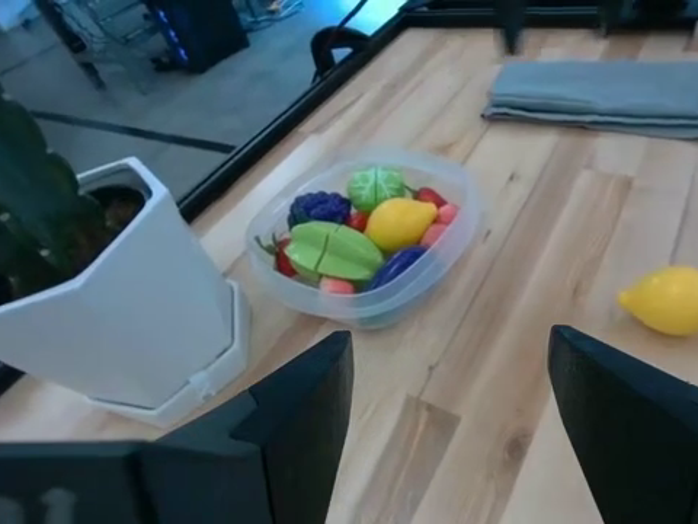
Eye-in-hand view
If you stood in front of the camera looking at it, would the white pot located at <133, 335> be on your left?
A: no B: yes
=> A: no
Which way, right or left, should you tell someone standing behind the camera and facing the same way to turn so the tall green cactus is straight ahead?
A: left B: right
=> A: left
